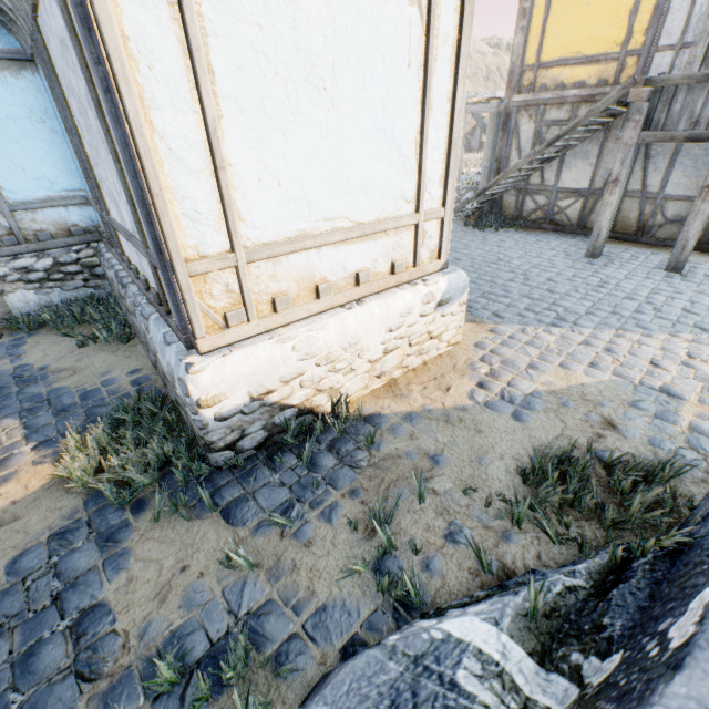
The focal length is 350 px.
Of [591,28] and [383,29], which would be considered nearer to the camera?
[383,29]

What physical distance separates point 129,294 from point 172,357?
70.9 inches

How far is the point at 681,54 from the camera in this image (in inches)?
268

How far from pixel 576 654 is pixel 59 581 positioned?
3.11 m

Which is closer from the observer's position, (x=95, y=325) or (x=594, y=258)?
(x=95, y=325)

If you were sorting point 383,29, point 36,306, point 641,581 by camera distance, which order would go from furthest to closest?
1. point 36,306
2. point 383,29
3. point 641,581

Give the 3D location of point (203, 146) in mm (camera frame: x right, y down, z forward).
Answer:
(-970, -1332, 2273)

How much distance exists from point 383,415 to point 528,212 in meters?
8.94

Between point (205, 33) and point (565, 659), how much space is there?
3.93 meters

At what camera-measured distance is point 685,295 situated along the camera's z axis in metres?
5.80

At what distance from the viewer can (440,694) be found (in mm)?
1620

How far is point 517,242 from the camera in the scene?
8.79 metres

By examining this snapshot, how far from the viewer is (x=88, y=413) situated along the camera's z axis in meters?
3.77

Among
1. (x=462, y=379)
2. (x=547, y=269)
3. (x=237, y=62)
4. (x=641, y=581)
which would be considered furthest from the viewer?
(x=547, y=269)

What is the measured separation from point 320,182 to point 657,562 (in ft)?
11.2

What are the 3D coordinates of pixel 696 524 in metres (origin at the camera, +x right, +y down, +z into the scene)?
(2.16, 1.07, 2.24)

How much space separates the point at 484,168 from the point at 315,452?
10396mm

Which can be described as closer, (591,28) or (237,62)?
(237,62)

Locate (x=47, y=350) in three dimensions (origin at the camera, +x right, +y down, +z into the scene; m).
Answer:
(-4.30, -0.05, 4.96)

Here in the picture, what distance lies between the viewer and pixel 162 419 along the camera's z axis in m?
3.42

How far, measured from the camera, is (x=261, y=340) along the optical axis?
9.67ft

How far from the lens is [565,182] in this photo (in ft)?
29.2

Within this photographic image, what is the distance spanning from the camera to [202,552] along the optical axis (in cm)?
247
